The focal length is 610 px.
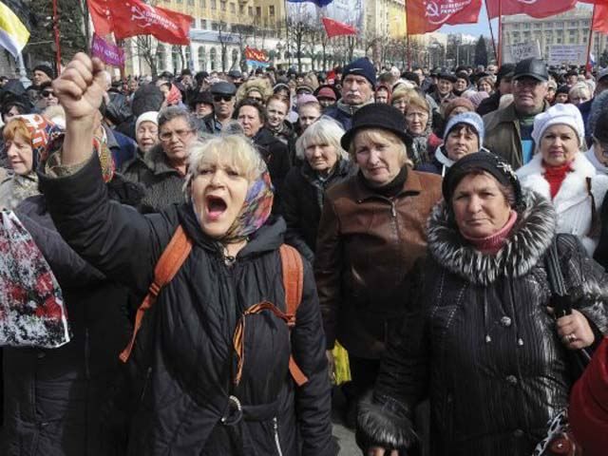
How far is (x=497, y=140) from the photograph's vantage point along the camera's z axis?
5000 mm

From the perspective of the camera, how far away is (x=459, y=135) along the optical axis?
412 cm

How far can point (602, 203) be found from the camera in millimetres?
2990

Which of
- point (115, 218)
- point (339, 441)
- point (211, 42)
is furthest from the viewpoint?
point (211, 42)

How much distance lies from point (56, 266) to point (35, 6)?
143ft

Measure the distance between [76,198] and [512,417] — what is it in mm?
1591

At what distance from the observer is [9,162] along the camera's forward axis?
288 cm

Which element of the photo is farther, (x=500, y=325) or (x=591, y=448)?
(x=500, y=325)

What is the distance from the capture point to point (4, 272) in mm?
2352

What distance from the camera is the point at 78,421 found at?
255 centimetres

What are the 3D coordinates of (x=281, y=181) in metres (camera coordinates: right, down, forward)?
(-0.20, -0.41, 5.35)

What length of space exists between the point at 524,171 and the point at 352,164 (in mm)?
1089

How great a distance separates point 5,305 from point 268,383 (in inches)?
44.2

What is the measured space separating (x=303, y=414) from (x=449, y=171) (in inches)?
42.6

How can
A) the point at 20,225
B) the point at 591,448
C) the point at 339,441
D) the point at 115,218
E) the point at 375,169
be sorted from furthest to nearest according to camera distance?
the point at 339,441 > the point at 375,169 > the point at 20,225 > the point at 115,218 > the point at 591,448

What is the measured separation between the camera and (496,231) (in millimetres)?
2205

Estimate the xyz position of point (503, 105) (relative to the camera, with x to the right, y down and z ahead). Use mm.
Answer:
(2006, -1230, 6125)

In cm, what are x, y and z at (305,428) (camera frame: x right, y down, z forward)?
(1, 75, 228)

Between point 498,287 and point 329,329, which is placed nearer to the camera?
point 498,287

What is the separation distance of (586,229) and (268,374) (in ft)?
6.31

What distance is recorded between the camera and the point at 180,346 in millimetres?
1997

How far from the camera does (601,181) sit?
3.21 m

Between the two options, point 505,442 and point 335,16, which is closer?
point 505,442
